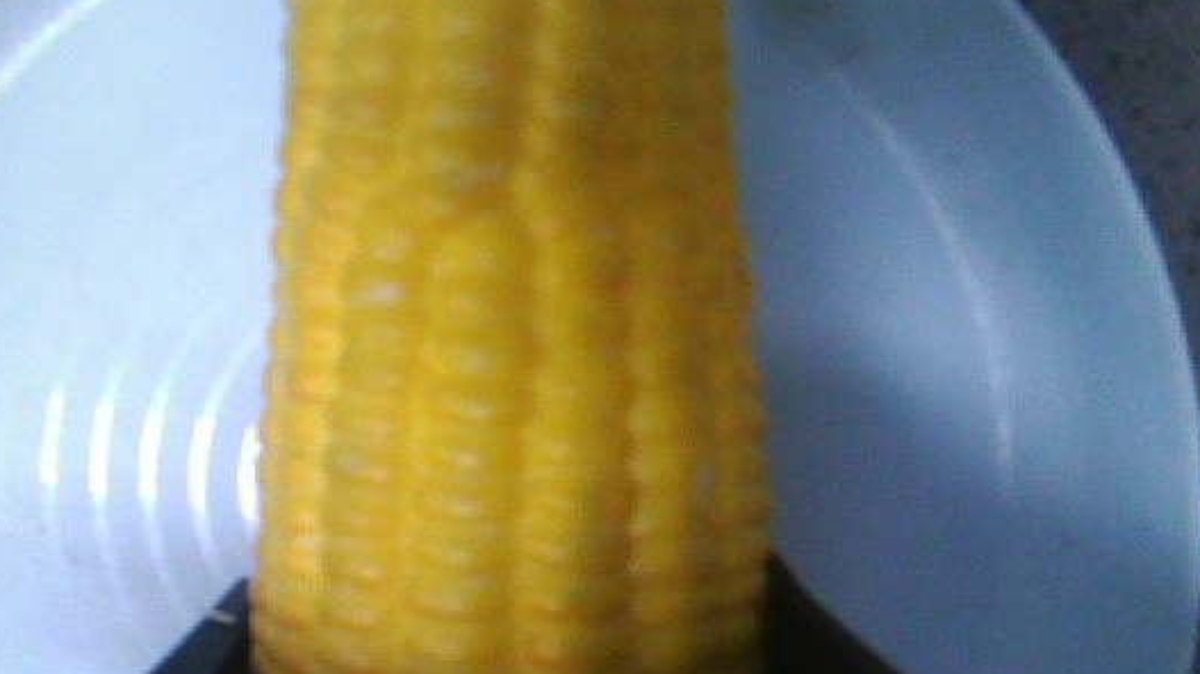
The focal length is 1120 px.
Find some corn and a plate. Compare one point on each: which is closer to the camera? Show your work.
Corn: pixel (513, 538), depth ≈ 9.2 cm
Plate: pixel (23, 99), depth ≈ 14.8 cm
Depths: 9.2 < 14.8
Closer to the camera: corn
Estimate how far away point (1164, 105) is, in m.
0.144
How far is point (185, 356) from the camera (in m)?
0.150
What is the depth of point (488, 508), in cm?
9.2
